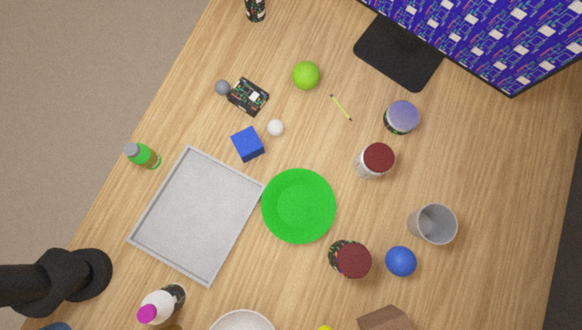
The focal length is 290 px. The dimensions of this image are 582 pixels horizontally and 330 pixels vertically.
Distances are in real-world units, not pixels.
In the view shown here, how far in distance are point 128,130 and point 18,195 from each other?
0.599 metres

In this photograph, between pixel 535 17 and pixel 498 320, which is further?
pixel 498 320

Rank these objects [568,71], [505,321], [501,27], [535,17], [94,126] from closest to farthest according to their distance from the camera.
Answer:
1. [535,17]
2. [501,27]
3. [505,321]
4. [568,71]
5. [94,126]

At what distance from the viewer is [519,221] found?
71.8cm

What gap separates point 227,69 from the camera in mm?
779

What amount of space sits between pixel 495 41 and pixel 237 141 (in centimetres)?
58.9

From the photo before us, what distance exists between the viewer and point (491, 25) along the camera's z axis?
1.943ft

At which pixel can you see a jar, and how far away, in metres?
(373, 161), 0.639 metres

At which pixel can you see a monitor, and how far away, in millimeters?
(473, 40), 641 millimeters

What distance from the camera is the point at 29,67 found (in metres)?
1.600

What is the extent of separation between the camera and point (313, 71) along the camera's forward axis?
2.349 feet

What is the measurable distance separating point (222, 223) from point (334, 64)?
1.654 feet

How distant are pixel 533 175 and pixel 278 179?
2.122ft

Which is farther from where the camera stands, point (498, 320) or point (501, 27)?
point (498, 320)

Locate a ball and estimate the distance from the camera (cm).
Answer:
(222, 87), 72.7 cm

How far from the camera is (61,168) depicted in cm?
148.6

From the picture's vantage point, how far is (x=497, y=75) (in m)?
0.674

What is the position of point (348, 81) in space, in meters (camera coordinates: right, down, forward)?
(0.153, -0.223, 0.784)

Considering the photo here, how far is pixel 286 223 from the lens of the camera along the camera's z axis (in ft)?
2.272

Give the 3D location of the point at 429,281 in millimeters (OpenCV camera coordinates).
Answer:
(320, 269, 680)
